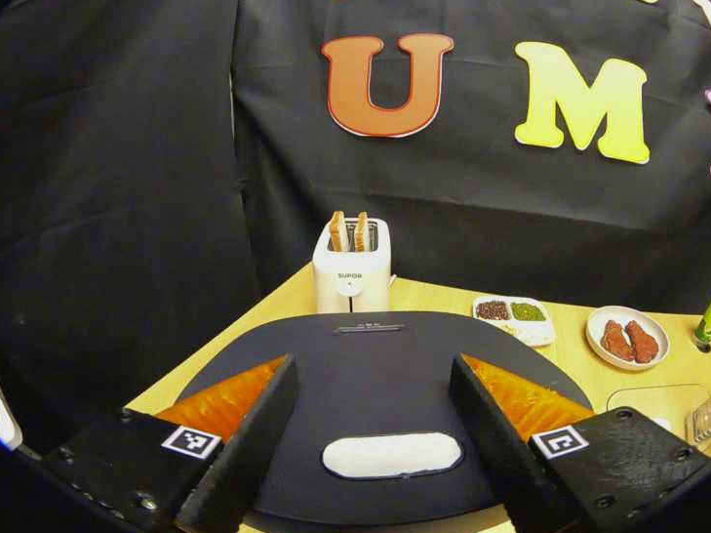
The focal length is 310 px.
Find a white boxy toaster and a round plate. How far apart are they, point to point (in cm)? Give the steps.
White boxy toaster: at (349, 271), depth: about 42.4 cm
Round plate: at (617, 313), depth: about 50.3 cm
Difference in the image plane: about 55.6 cm
Depth difference = 50.3 - 42.4 = 7.9 cm
Total distance = sqrt(difference in the image plane^2 + depth difference^2) = sqrt(55.6^2 + 7.9^2) = 56.2 cm
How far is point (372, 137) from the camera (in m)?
0.683
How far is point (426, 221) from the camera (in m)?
0.724
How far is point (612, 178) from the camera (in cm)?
56.8
